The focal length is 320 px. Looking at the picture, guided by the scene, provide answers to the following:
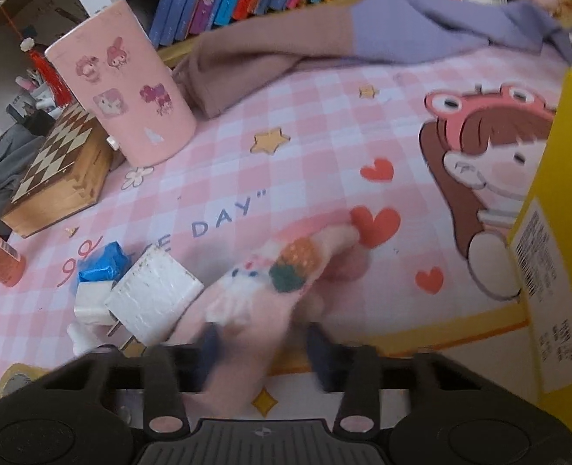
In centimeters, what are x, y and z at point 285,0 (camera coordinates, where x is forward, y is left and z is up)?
(39.3, -0.7, 34.5)

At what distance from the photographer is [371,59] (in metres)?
0.314

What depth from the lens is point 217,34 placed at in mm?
347

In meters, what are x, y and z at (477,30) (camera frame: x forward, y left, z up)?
(0.300, -0.247, 0.258)

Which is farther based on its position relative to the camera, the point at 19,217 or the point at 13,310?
the point at 19,217

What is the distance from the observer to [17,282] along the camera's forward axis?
27.3 centimetres

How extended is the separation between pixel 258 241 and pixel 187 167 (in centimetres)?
12.2

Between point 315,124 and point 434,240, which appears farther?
point 315,124

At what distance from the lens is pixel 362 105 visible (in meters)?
0.281

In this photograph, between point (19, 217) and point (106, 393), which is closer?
point (106, 393)

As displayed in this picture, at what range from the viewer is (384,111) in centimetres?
26.8

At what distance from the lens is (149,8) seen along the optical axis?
39.3 cm

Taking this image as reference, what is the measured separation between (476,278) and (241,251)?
5.91 inches

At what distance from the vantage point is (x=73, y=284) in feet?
0.799

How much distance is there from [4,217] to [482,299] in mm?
472

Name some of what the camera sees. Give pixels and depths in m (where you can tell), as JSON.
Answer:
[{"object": "pink sock", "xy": [272, 285], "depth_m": 0.150}, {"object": "blue packet", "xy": [104, 264], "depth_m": 0.211}, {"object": "white charger", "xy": [154, 298], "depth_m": 0.175}, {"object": "smaller white plug", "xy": [91, 301], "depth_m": 0.187}, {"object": "yellow box", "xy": [568, 224]}]

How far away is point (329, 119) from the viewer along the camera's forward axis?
277 millimetres

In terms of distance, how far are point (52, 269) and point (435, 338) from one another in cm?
33.4
